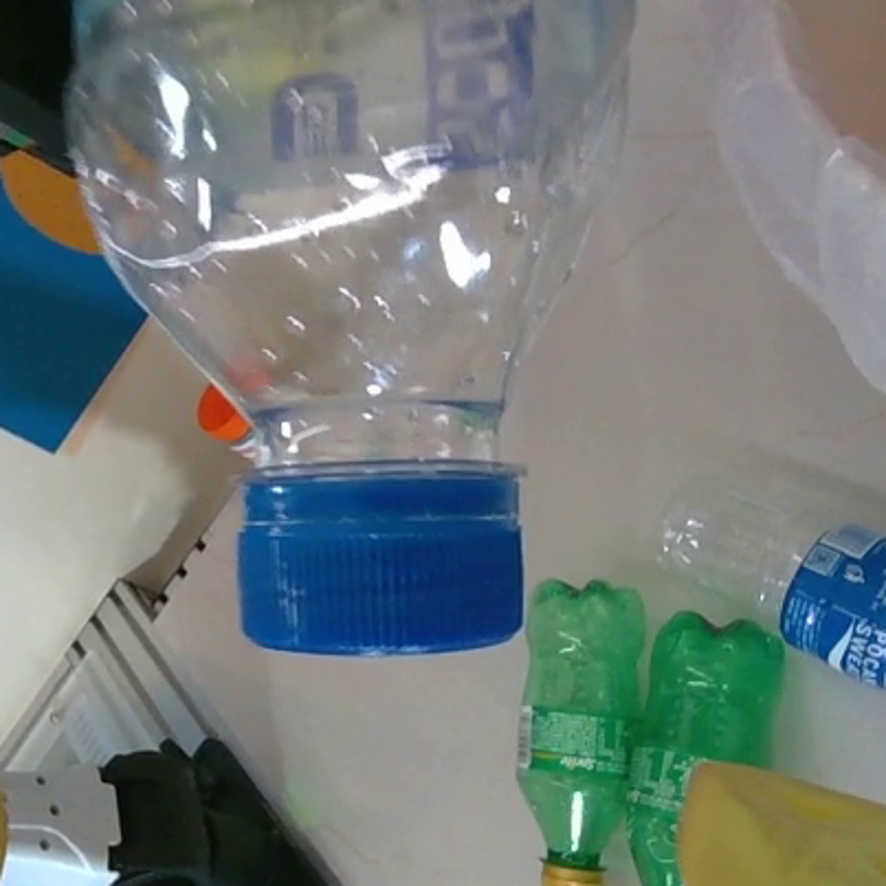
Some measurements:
For the blue-labelled bottle at (346,163) to get to the white-capped bottle at (854,596), it must be dragged across the image to the right.
Horizontal move in the image needed to bring the white-capped bottle at (854,596) to the blue cap at (374,559): left.
In distance from the camera, the blue cap at (374,559) compared with the white-capped bottle at (854,596) is closer.
toward the white-capped bottle at (854,596), the camera-relative depth direction for the blue-labelled bottle at (346,163): farther
